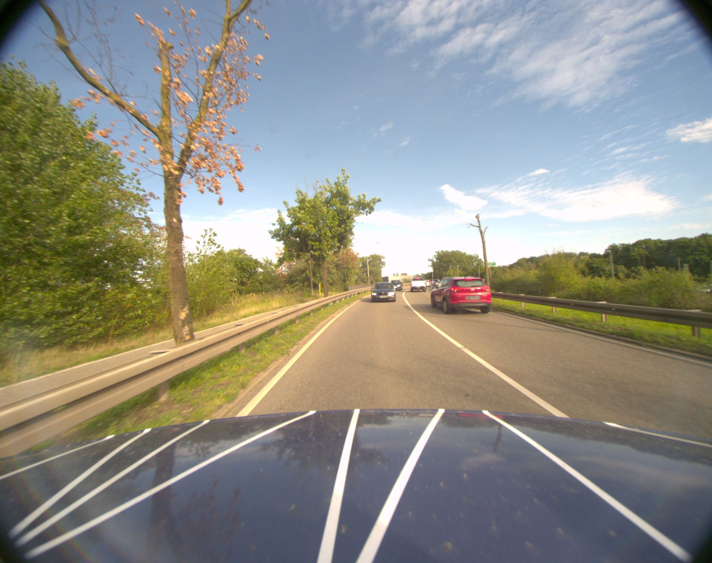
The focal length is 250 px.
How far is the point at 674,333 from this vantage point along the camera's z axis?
6.06 meters

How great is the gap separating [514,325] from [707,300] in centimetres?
755

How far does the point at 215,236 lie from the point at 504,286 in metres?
20.2

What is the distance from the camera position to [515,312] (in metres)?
10.6

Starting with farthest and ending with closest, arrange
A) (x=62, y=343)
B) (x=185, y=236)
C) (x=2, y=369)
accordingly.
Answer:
(x=185, y=236) > (x=62, y=343) > (x=2, y=369)

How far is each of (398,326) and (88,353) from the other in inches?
370

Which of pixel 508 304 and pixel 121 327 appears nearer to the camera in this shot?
pixel 121 327

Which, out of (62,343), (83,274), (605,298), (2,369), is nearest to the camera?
(2,369)

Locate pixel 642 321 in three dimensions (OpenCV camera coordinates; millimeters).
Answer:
(6640, 859, 5830)

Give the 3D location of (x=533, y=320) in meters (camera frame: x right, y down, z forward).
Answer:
(6.36, 1.33, 9.07)

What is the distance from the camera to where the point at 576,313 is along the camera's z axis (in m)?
7.64

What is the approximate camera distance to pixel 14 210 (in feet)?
16.7

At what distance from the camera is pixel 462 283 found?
10.1m

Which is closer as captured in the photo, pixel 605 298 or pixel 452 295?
pixel 452 295

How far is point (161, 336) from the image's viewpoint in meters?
9.13

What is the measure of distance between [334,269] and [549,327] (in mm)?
28440

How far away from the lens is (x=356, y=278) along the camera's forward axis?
38983mm

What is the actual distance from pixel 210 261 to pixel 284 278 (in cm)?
2382

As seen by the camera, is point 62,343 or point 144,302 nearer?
point 62,343

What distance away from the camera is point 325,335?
7.92 meters

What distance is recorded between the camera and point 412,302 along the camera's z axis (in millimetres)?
17610

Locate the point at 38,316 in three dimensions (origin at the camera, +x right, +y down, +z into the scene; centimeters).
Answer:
(-747, 74, 586)

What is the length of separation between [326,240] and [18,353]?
40.5 feet
